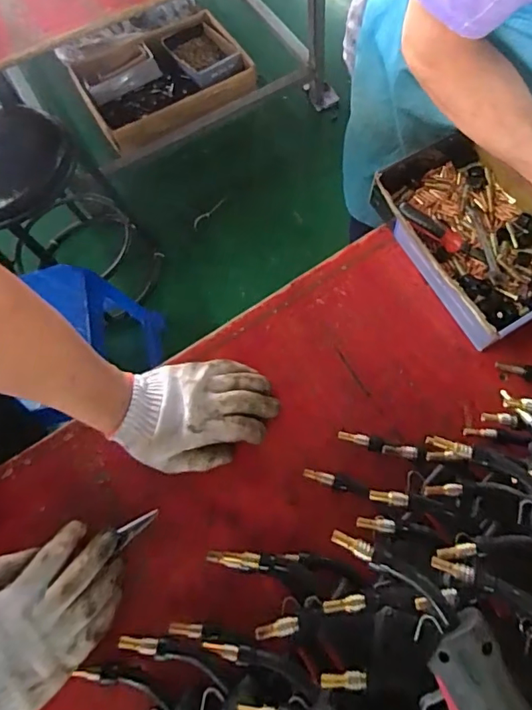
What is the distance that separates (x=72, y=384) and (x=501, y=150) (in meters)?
0.49

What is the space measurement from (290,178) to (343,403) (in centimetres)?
121.0

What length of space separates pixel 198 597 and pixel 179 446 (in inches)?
5.83

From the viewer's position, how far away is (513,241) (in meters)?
0.61

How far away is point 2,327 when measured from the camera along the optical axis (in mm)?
398

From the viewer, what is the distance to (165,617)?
0.56 m

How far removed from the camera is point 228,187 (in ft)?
5.25

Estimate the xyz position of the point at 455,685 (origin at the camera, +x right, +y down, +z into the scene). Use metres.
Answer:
(0.139, 0.222, 0.395)

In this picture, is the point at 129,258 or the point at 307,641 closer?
the point at 307,641

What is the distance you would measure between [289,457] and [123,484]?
183 millimetres

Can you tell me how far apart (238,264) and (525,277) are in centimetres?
107.1

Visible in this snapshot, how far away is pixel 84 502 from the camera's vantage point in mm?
601

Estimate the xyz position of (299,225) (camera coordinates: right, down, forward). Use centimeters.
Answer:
(11.9, -45.6, 156.5)

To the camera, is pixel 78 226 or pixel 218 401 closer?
pixel 218 401

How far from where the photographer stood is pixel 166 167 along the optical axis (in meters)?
1.59

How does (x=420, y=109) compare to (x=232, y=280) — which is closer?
(x=420, y=109)

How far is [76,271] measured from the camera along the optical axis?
1.07 metres

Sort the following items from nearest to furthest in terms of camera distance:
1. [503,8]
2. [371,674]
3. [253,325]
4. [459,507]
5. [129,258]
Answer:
[503,8] < [371,674] < [459,507] < [253,325] < [129,258]

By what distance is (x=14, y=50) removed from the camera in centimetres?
79.2

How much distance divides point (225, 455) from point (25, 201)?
0.74 metres

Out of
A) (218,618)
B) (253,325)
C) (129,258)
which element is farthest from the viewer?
(129,258)

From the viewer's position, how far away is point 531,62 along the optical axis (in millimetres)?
438

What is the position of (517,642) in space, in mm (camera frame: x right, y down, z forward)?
(213, 226, 448)
